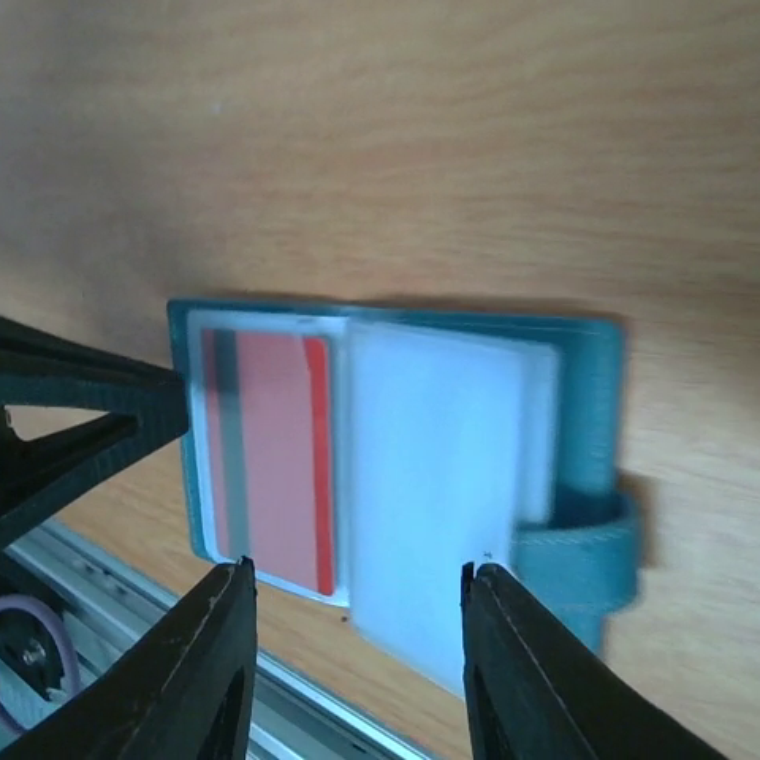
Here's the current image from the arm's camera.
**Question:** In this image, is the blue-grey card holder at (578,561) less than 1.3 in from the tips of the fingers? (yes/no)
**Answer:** no

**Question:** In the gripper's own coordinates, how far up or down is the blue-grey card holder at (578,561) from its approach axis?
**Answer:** down by 1.1 in

